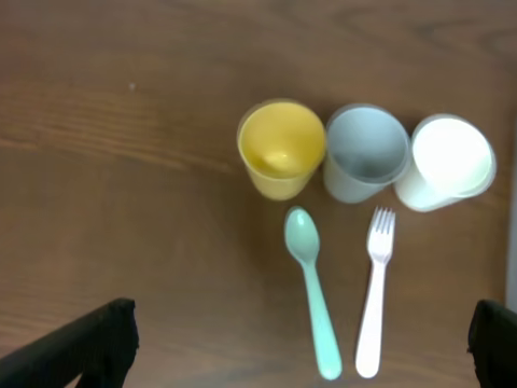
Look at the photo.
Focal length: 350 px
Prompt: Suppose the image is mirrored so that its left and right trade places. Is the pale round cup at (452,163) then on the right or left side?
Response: left

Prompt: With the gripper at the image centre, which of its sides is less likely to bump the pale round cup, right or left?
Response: left

